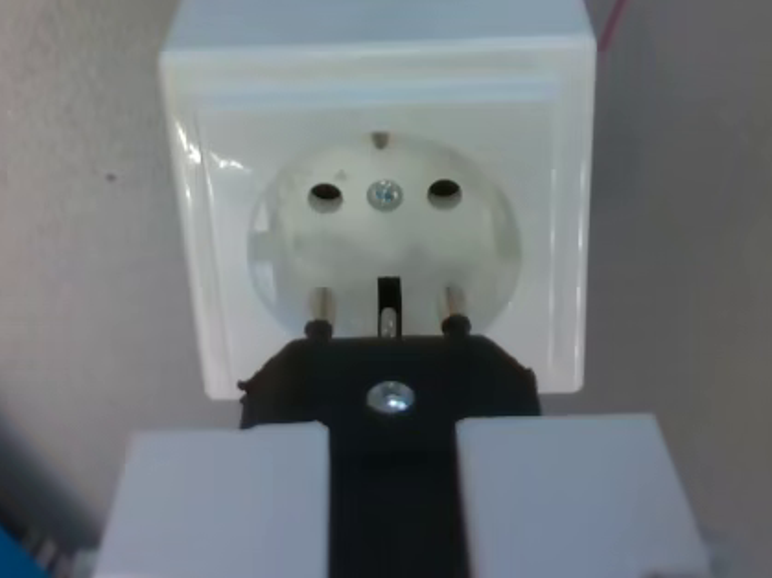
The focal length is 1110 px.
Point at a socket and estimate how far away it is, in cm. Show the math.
Location: (380, 107)
Edge pixels: (176, 173), (588, 164)
Size in the image = sqrt((588 - 176)^2 + (173 - 164)^2) = 412 px
True size: about 5.8 cm
Distance = focal length * true size / size in the image = 1110 * 5.8 / 412 = 15.6 cm
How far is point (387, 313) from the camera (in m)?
0.176
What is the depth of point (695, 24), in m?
0.197
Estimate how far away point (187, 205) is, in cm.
16.0
